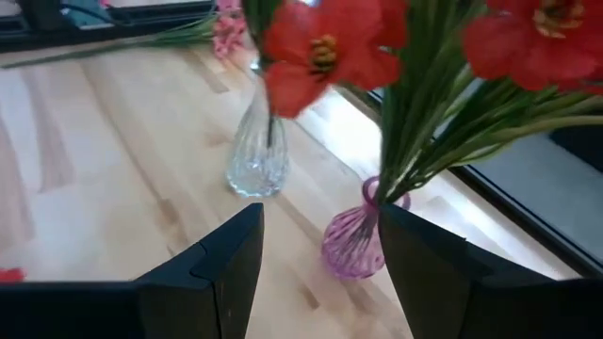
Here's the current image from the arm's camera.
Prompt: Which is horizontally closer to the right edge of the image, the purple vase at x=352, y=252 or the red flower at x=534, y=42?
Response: the red flower

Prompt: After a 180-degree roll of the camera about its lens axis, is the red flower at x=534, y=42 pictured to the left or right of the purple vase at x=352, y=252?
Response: left

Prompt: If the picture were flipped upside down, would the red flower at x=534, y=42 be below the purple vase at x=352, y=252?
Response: yes

